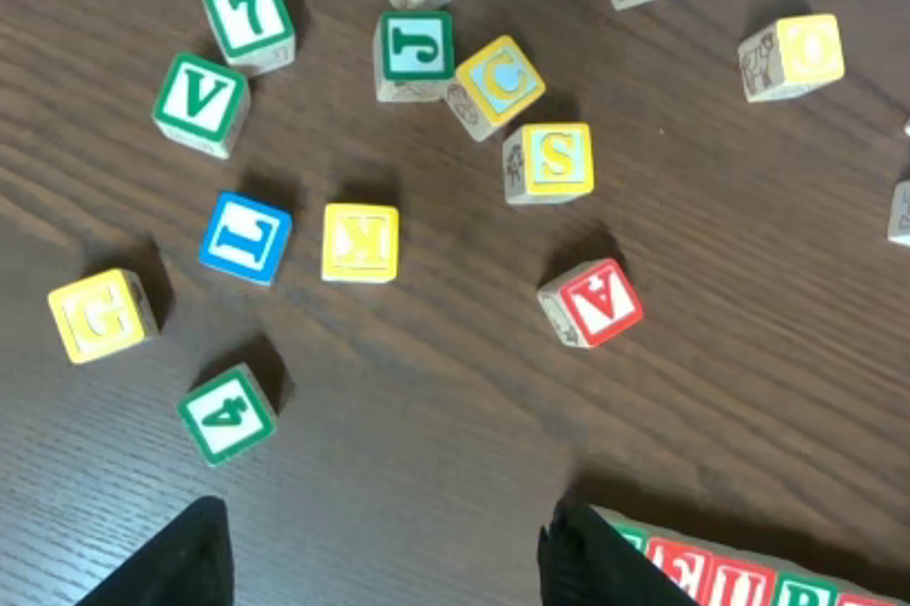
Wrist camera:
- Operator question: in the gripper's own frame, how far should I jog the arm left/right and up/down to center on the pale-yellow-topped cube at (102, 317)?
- 109 millimeters to the left, 63 millimeters down.
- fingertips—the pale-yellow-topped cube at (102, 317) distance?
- 216 millimeters.
